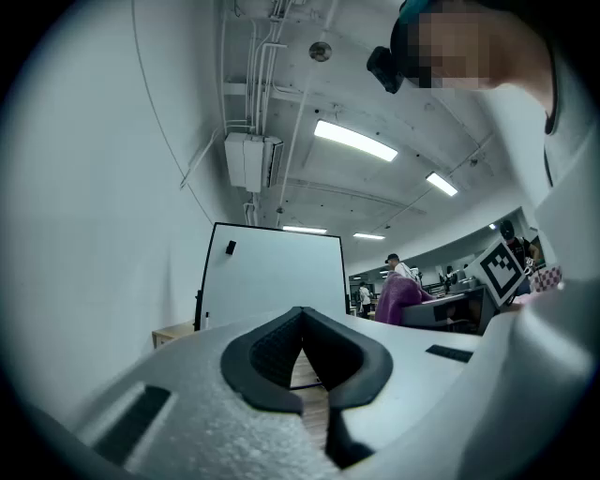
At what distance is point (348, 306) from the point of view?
1145 millimetres

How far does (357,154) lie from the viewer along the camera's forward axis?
226.2 cm

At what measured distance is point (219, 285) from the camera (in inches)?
37.13

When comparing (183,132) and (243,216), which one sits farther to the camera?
(243,216)

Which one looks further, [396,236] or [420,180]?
[396,236]

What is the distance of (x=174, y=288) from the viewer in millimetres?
1039

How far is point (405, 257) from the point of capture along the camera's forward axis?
4483mm

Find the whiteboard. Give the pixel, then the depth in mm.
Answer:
(272,277), 1077 mm

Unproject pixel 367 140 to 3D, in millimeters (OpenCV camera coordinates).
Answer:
(823, -1196, 1439)

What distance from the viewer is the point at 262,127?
5.116ft

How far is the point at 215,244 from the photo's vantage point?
1.043m

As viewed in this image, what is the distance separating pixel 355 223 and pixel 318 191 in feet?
7.533

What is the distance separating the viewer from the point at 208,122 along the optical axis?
4.164ft

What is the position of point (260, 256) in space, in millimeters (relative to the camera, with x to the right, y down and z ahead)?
(-319, 151, 1115)

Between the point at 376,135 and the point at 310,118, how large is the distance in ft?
3.613

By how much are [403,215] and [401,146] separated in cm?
277.4

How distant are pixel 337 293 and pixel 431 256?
4.834 meters
